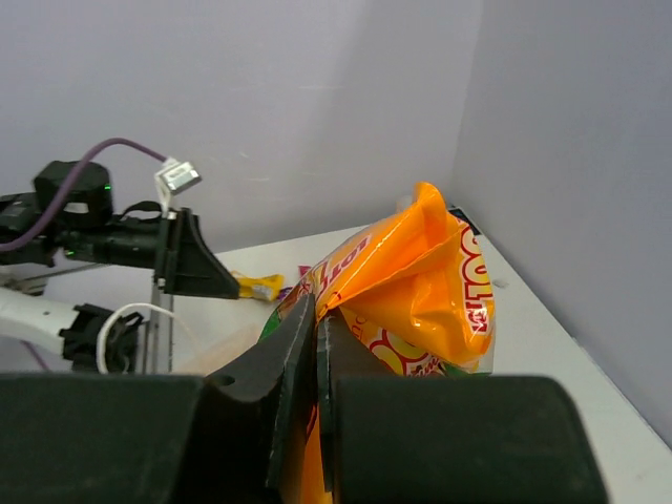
Q1. Pick the farther one: the spot at pixel 653,445 or the spot at pixel 205,289. Tell me briefly.
A1. The spot at pixel 653,445, I'd say.

Q2. Pick the farther one: the spot at pixel 344,125 or the spot at pixel 403,365. Tell me briefly.
A2. The spot at pixel 344,125, I'd say.

Q3. Pick the farther one: the spot at pixel 644,301 or the spot at pixel 142,369. Tell me briefly.
A3. The spot at pixel 142,369, I'd say.

Q4. How far does the spot at pixel 200,98 sit from the spot at pixel 644,301 (mm)? Roughly is fine. Tell me briefly.
A4. Close to 802 mm.

Q5. Say the depth of the spot at pixel 200,98. Report lengths in mm. Roughly is fine. Tell me briefly.
A5. About 754 mm.

Q6. Compute the norm of the vector from the spot at pixel 344,125 to the spot at pixel 653,445. Report lengths in mm. Roughly is fine. Answer in a sentence.
A6. It's about 759 mm.

Q7. If you stretched a string from the spot at pixel 142,369 straight to the spot at pixel 205,289, how long would it be (mm)? Roughly is fine. Tell me briefly.
A7. Estimated: 335 mm.

